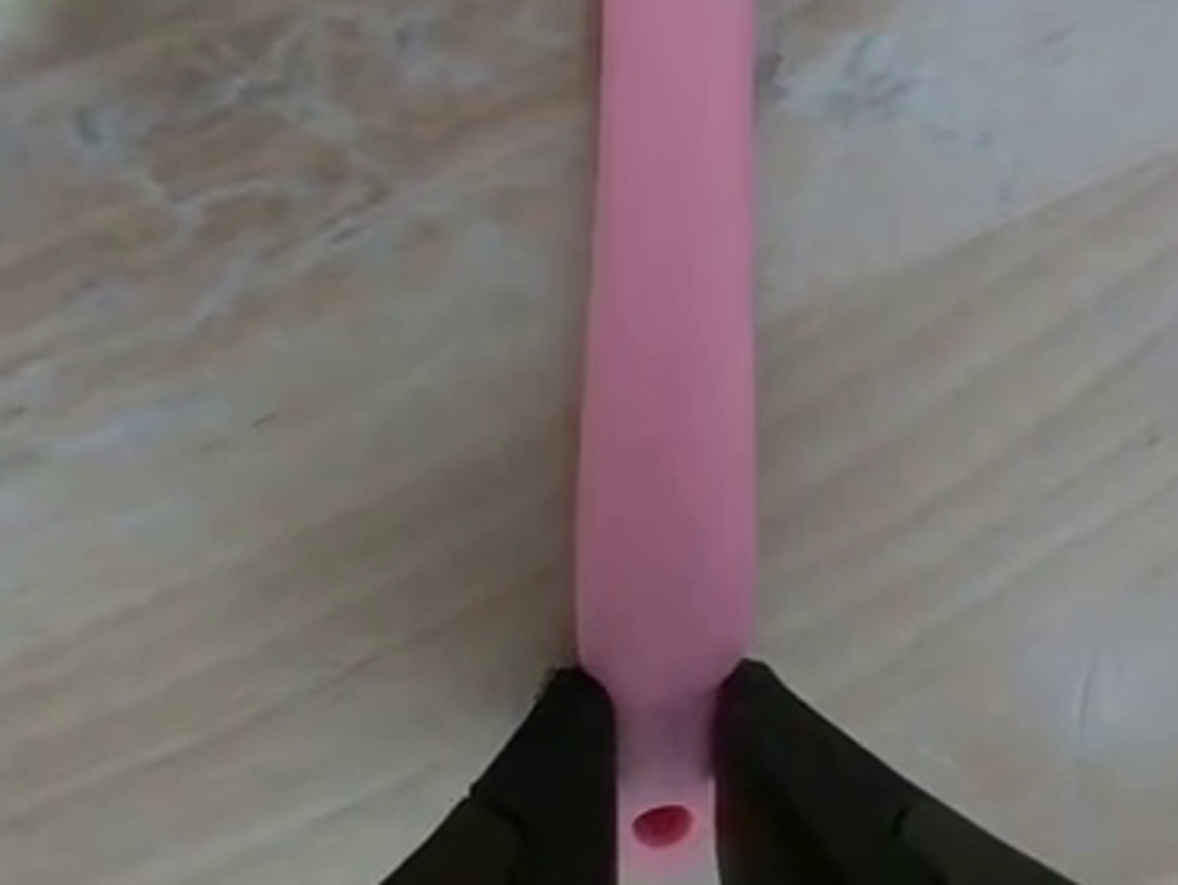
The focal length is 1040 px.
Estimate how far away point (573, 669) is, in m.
0.098
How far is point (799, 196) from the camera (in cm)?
9.4
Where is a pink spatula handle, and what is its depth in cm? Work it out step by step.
Location: (665, 480)
Edges: (585, 396), (751, 396)
Size in pixels = 751 − 585 = 166 px
Actual size ≈ 1.5 cm
Distance = focal length × actual size / size in pixels = 1040 × 1.5 / 166 = 9.4 cm
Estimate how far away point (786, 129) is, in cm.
9.2
